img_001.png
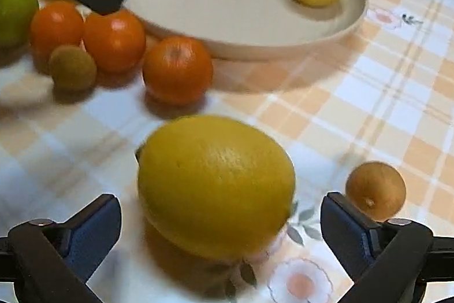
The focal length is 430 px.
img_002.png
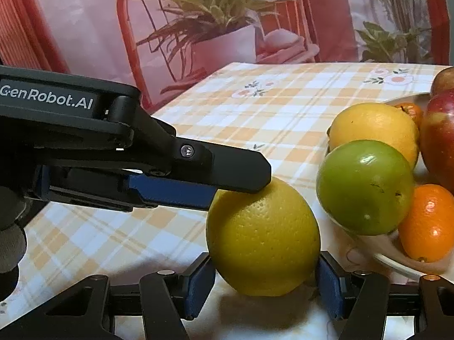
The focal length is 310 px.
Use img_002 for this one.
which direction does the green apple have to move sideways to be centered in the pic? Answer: left
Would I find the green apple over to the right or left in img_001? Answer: left
